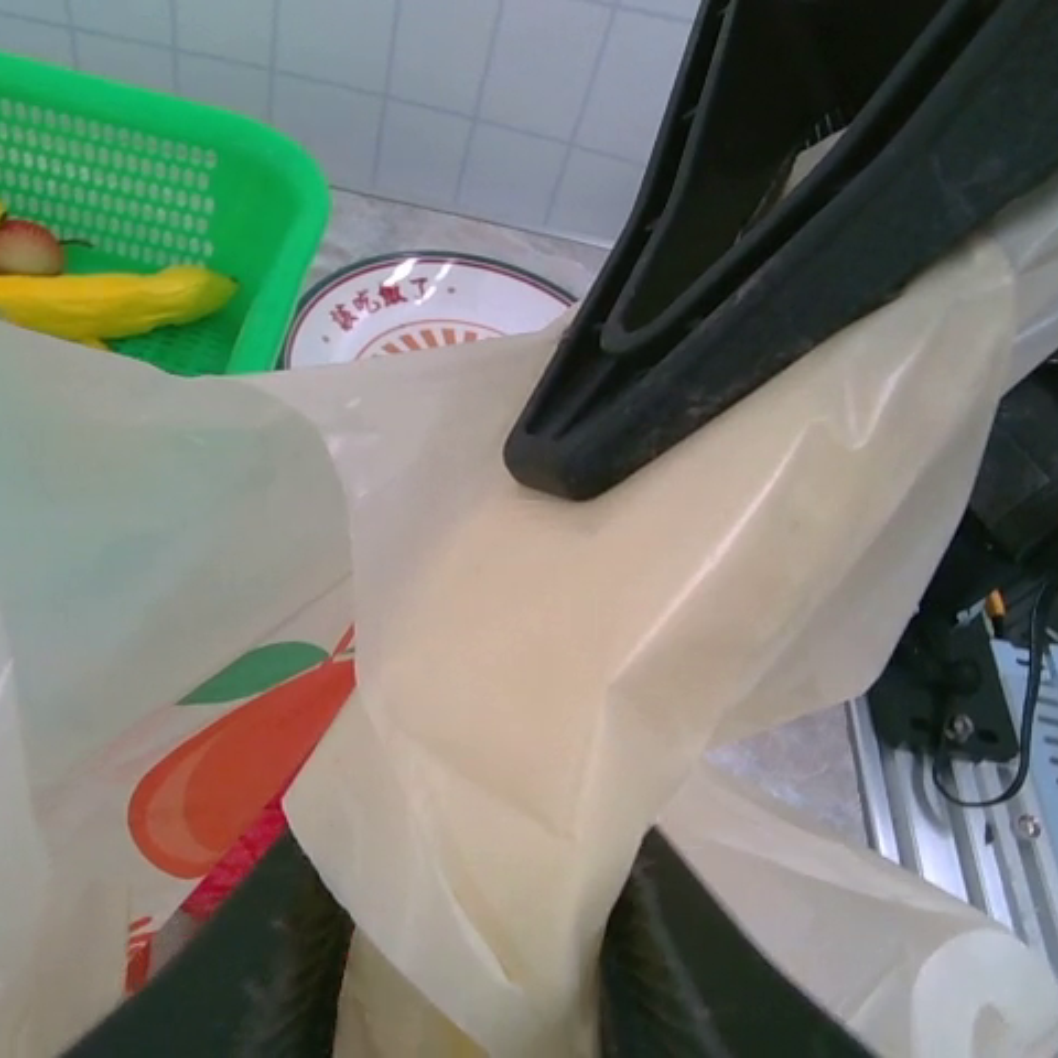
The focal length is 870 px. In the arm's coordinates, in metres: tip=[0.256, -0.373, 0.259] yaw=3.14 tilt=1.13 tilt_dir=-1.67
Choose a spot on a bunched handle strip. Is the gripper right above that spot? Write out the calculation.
Bunched handle strip: at (501, 730)
Spot straight below the gripper: (465, 830)
Gap right in the picture ≈ 0.000 m
Gap up in the picture ≈ 0.004 m
Picture right, in the arm's axes = (cos(yaw), sin(yaw)) = (cos(3.14), sin(3.14)) = (-1.000, 0.002)
Picture up, in the arm's axes = (-sin(yaw), cos(yaw)) = (-0.002, -1.000)
Move = gap right × picture right + gap up × picture up = 0.000 × (-1.000, 0.002) + 0.004 × (-0.002, -1.000) = (0.000, -0.004) m
New position = tip + move = (0.256, -0.373) + (0.000, -0.004) = (0.256, -0.377) m
Length of the move = √(0.000² + (-0.004)²) = 0.004 m
Lined up (within 0.02 m)? 0.004 < 0.02, so yes
